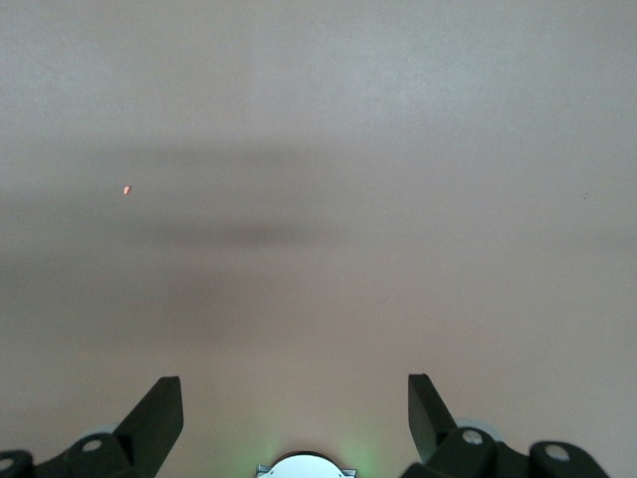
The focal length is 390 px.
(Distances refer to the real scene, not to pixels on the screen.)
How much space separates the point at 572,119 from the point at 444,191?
0.611ft

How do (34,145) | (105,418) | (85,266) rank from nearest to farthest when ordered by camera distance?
(34,145) → (85,266) → (105,418)

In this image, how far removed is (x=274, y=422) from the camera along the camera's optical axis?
0.674 m

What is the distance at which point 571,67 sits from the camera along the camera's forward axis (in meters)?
0.482

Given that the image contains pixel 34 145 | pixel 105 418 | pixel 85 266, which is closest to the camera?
pixel 34 145

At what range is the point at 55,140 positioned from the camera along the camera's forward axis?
52.8 centimetres

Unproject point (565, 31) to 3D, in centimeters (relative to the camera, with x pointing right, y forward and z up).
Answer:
(30.1, 46.9, 25.7)

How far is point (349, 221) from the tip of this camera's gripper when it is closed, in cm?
40.3

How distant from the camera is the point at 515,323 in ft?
1.965

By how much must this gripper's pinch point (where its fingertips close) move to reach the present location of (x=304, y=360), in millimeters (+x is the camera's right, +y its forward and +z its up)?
(-17, 468, -138)

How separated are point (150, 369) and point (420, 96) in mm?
600

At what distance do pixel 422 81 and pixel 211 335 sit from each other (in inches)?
19.21

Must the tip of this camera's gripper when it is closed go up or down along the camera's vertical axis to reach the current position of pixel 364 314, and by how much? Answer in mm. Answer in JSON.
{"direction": "down", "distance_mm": 55}

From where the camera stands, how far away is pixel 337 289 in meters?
0.589

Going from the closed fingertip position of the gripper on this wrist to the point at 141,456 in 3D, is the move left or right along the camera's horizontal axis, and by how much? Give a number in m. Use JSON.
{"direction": "left", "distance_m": 0.044}

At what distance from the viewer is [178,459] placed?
70.9 centimetres

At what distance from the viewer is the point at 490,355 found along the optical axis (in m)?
0.619

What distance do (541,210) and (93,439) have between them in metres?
0.583

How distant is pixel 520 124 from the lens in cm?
50.6

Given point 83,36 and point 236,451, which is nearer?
point 83,36

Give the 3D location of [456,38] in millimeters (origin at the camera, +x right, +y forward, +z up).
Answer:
(168, 475, 252)

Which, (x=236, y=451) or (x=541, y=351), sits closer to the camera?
(x=541, y=351)

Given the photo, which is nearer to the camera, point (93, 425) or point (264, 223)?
point (264, 223)

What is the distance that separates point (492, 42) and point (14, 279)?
30.27 inches

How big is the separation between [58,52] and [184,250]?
302 millimetres

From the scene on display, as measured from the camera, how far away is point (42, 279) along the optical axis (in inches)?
23.49

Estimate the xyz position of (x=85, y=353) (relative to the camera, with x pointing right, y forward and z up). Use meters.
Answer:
(-0.395, 0.639, -0.188)
